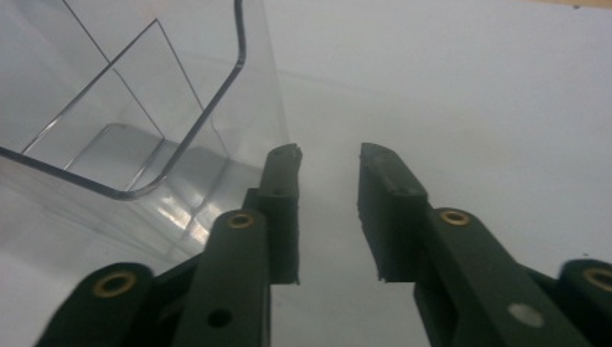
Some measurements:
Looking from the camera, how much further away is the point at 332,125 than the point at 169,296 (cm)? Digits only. 11.3
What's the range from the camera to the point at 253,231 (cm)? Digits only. 7.0
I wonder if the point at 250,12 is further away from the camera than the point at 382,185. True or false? true
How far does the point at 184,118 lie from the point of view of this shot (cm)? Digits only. 19.0
